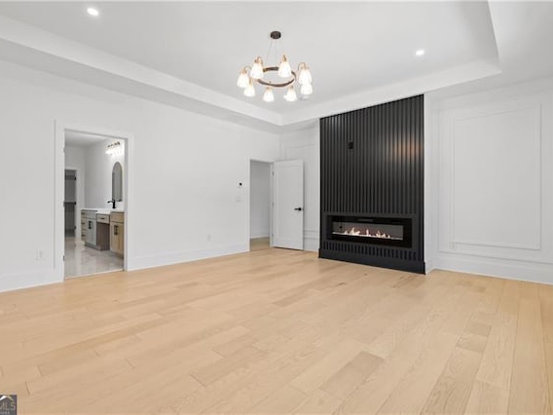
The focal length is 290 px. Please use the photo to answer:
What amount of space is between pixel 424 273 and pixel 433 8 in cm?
359

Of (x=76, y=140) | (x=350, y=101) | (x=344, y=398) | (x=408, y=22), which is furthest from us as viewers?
(x=76, y=140)

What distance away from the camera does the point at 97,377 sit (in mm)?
1814

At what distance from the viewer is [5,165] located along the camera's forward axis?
11.7 feet

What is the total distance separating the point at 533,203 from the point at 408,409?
4212 millimetres

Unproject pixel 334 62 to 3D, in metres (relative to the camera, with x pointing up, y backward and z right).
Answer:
(2.09, -4.22, 0.83)

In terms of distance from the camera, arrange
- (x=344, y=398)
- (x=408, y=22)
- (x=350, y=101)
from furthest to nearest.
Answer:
(x=350, y=101) > (x=408, y=22) > (x=344, y=398)

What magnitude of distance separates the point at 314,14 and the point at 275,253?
4.59 m

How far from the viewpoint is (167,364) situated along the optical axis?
197 cm

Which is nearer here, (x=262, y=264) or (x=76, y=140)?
(x=262, y=264)

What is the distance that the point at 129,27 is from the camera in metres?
3.28

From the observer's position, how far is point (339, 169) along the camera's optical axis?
5.85 meters

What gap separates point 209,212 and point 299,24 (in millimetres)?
3822

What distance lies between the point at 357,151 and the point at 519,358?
404 cm

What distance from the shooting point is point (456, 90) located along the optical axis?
4627 mm

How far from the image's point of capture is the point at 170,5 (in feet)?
9.64

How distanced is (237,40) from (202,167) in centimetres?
276

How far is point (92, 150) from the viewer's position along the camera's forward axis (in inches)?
339

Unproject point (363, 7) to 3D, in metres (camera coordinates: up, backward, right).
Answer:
(2.06, -3.01, 0.89)

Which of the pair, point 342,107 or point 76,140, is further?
point 76,140

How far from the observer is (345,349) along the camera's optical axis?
88.1 inches

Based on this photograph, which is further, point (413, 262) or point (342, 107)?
point (342, 107)

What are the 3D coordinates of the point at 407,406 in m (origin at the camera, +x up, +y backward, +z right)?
(-1.09, -1.62, 0.72)
